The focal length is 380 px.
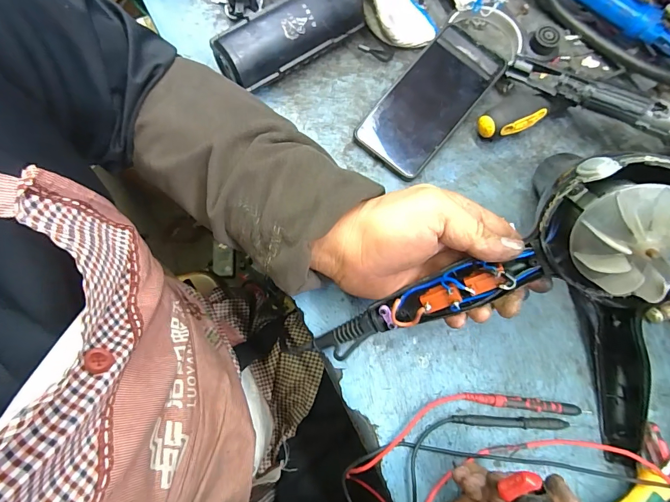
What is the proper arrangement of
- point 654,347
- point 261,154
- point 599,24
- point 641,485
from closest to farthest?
point 261,154, point 641,485, point 654,347, point 599,24

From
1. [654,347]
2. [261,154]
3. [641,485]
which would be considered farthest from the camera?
[654,347]

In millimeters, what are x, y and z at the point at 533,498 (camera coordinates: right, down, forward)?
(122, 152, 239)

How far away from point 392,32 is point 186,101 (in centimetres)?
22.6

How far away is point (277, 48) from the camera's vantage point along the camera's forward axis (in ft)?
1.163

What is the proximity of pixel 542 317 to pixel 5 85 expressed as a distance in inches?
16.74

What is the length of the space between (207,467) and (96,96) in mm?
313

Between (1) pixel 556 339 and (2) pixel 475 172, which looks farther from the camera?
(2) pixel 475 172

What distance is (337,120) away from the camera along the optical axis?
15.20 inches

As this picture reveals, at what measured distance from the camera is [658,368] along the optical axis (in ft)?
1.173

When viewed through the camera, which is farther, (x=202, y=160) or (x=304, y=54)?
(x=304, y=54)

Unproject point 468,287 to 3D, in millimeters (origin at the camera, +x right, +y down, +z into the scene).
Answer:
(92, 25, 266)

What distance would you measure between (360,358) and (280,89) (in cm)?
27.9

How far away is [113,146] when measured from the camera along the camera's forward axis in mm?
288

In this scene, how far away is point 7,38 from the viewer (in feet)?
0.615

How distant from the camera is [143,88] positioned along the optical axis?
28.0 centimetres

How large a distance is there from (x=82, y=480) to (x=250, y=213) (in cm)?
18.4

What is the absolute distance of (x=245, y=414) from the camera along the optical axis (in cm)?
36.4

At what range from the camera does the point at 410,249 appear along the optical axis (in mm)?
249

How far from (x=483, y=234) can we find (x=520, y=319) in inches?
6.00

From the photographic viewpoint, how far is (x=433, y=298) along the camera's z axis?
0.277m

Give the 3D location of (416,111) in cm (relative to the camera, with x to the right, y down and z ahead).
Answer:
(8.0, -13.8, 37.6)

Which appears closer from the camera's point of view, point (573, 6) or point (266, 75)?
point (266, 75)
